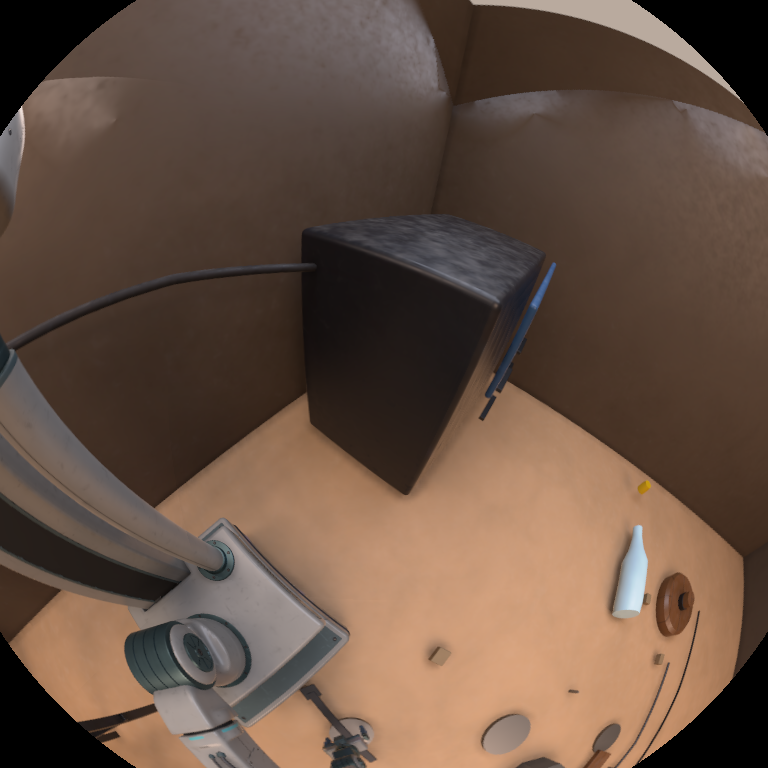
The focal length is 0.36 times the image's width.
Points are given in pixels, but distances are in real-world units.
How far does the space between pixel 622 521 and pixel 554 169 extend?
72.85 inches

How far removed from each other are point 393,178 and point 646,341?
4.875 ft

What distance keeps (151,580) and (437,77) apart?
1949 millimetres

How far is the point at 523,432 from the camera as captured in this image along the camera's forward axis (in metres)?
1.361

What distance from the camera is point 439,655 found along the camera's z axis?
563mm

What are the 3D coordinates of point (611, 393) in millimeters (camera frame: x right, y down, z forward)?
(1320, 55, 1216)

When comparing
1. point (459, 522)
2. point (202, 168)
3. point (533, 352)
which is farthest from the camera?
point (533, 352)

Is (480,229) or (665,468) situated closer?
(480,229)

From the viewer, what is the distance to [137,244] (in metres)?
0.398

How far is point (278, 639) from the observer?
32.6 centimetres

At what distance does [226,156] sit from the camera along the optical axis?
1.455ft

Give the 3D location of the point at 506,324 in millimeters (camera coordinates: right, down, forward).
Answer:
(344, -167, 708)

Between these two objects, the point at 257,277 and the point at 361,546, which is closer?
the point at 257,277

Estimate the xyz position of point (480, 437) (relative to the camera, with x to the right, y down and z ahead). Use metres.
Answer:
(0.482, 0.267, 1.302)

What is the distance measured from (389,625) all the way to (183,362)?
3.525 ft

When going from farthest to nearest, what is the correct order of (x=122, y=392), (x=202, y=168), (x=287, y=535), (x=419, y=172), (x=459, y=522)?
(x=419, y=172)
(x=459, y=522)
(x=287, y=535)
(x=122, y=392)
(x=202, y=168)

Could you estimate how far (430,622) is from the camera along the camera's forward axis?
26.93 inches

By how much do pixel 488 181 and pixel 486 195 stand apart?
0.081 metres

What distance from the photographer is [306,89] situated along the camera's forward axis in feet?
1.447

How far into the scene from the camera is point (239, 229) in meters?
0.619

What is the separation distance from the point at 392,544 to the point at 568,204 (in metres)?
1.671

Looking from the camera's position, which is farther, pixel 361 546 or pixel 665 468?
pixel 665 468

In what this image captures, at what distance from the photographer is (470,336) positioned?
0.514 meters
